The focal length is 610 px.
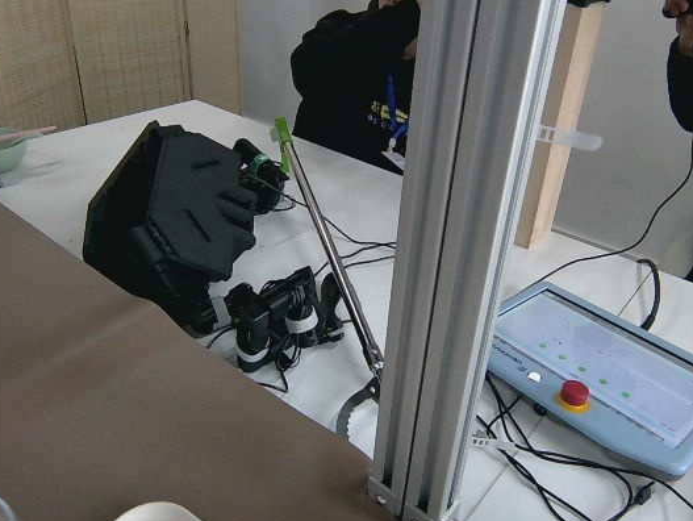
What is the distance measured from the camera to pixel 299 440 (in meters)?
0.530

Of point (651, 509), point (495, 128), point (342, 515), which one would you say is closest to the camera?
point (495, 128)

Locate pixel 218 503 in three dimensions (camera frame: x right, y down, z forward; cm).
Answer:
(-9.8, 18.6, 47.6)

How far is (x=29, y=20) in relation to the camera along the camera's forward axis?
67.06 inches

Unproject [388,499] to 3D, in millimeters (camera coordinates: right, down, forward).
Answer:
(32, 180, 466)

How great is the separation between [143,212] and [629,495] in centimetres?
63.8

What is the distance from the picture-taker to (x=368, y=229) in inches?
42.23

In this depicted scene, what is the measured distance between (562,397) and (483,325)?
1.246ft

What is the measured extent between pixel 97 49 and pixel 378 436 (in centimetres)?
191.4

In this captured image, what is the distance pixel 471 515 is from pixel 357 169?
834 mm

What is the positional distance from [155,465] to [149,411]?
6.1 centimetres

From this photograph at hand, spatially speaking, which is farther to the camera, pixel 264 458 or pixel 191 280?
pixel 191 280

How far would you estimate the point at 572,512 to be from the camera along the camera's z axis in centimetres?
60.2

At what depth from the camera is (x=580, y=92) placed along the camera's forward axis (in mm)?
923

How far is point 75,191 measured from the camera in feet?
3.701

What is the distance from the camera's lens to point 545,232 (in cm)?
107.0

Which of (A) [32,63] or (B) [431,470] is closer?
(B) [431,470]

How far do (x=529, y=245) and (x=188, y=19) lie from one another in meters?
1.681

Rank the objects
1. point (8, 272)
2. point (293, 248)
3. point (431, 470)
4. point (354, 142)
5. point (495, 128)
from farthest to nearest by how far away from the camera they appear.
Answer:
point (354, 142) > point (293, 248) > point (8, 272) > point (431, 470) > point (495, 128)

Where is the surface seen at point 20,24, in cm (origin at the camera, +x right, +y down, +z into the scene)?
(-89.8, -65.1, 167.0)

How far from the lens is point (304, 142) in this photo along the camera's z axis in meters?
1.406

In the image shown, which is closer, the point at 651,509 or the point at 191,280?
the point at 651,509

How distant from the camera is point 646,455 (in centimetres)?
61.8
